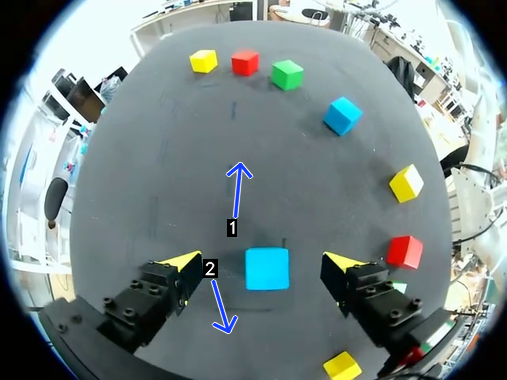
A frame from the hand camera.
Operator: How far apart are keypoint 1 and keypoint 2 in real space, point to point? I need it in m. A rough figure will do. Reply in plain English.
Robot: The distance is about 0.17 metres.
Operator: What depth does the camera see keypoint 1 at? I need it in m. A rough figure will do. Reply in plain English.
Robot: It's about 0.16 metres away.
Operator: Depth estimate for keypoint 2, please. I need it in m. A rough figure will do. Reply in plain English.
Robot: Its depth is about 0.12 metres.
